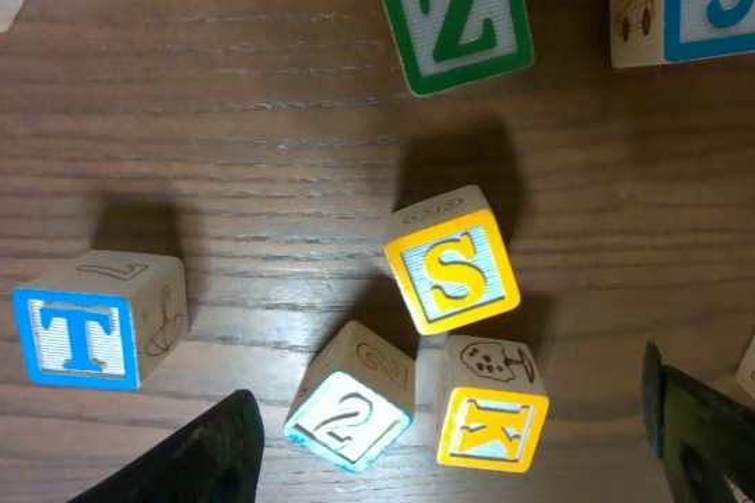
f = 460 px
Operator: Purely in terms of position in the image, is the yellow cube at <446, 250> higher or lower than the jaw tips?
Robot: higher
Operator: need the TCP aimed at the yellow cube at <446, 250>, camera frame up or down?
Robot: up
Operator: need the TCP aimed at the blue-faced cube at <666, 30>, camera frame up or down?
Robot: up
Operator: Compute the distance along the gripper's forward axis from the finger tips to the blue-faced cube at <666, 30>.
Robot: 4 centimetres
